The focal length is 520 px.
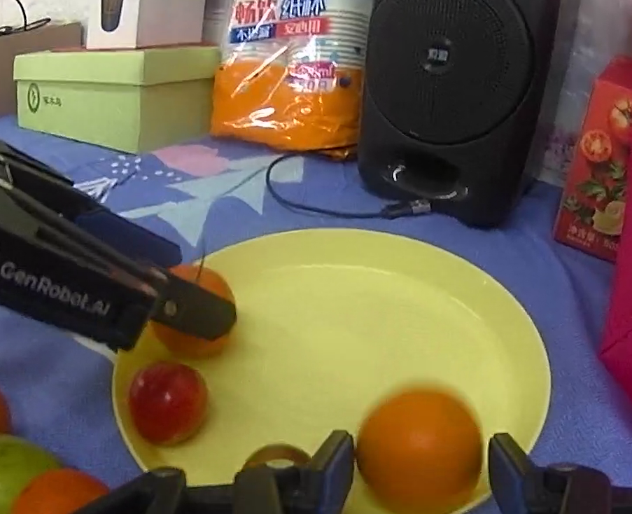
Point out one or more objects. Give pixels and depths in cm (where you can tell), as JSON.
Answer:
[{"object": "yellow plate", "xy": [357, 316], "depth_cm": 25.4}, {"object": "orange", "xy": [213, 283]}, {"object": "small red fruit", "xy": [166, 401], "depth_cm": 18.1}]

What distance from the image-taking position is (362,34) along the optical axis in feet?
1.356

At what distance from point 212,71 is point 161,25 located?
0.093m

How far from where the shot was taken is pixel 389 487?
0.418ft

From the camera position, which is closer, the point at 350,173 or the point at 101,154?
the point at 350,173

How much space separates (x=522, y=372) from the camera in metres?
0.203

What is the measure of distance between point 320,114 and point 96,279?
31.4cm

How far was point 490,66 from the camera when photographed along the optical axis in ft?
0.948

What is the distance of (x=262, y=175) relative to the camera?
40.2cm

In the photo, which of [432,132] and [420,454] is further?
[432,132]

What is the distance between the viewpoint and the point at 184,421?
18.1cm

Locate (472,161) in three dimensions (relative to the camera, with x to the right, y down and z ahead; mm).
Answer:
(98, -63, 319)

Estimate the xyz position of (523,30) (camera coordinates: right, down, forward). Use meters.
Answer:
(0.115, -0.138, 0.270)

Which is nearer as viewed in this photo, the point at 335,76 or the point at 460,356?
the point at 460,356

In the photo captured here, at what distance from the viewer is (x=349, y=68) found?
41.2 cm

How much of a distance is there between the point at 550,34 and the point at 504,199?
0.113 metres

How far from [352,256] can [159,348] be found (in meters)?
0.116

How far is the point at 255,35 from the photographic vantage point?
42.6 centimetres
